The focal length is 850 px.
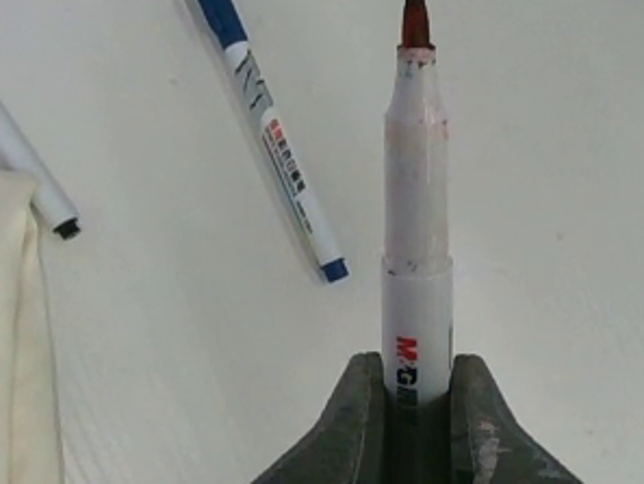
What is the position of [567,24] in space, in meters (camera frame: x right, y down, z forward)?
(0.110, -0.097, 0.371)

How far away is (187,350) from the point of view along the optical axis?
1.063ft

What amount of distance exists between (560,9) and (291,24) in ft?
0.399

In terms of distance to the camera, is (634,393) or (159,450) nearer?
(159,450)

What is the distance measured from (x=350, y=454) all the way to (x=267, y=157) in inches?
9.83

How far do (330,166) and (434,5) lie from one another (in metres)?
0.085

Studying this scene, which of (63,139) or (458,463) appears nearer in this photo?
(458,463)

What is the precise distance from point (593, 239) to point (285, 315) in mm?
138

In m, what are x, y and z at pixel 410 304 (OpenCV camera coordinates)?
(0.012, 0.008, 0.111)

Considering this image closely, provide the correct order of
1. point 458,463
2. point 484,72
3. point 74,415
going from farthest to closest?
1. point 484,72
2. point 74,415
3. point 458,463

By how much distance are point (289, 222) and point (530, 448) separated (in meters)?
0.246

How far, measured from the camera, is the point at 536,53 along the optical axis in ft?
1.202

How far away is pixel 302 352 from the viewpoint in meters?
0.331

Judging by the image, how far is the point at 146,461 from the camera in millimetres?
316

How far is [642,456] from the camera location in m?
0.350

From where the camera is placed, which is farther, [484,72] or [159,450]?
[484,72]

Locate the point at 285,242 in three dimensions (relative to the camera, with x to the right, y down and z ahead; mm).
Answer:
(-14, 0, 336)

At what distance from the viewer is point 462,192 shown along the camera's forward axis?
352 millimetres

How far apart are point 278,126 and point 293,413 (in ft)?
0.361

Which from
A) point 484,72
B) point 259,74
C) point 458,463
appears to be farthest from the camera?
point 484,72

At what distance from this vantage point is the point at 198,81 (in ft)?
1.111

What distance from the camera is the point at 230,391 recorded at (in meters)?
0.324

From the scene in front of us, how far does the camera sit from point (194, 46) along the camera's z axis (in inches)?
13.39
